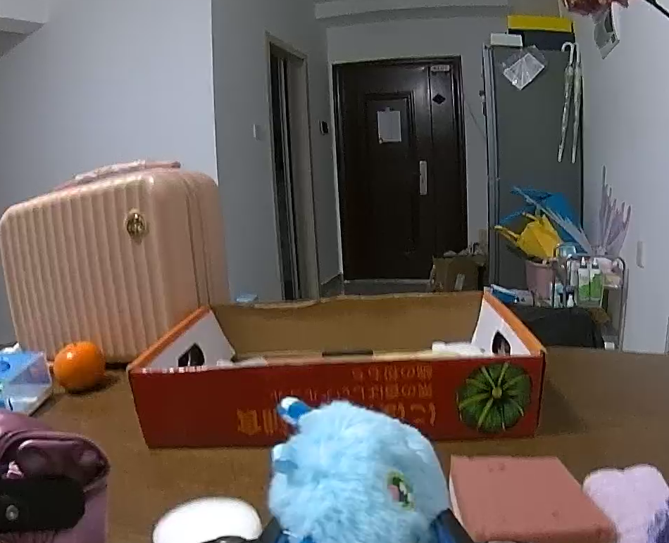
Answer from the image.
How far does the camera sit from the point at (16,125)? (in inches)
124.9 inches

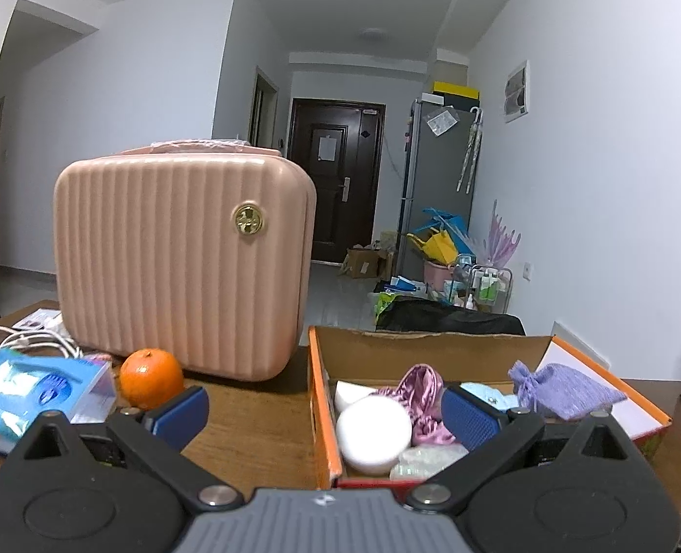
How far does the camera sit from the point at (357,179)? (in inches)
177.2 inches

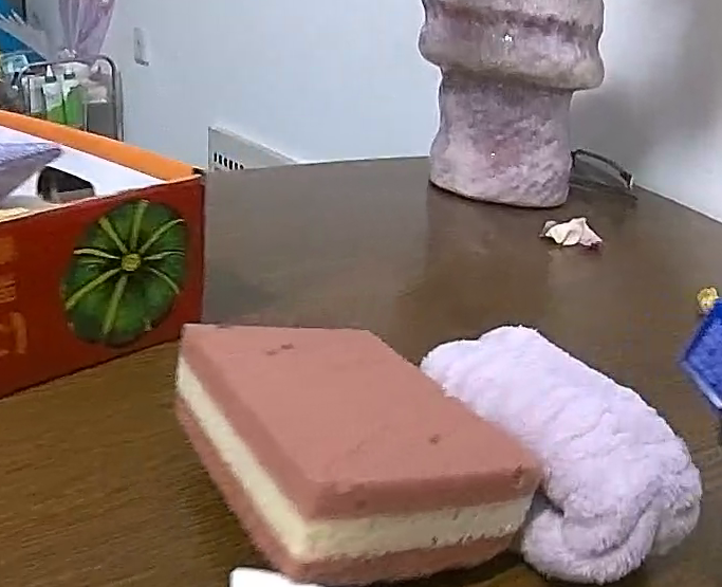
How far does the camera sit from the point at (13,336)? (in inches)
10.5 inches

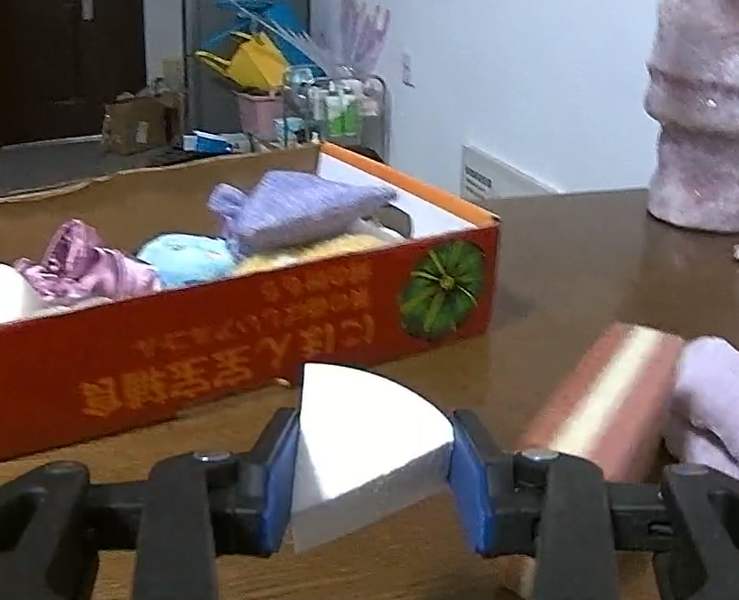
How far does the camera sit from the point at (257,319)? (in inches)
12.7 inches

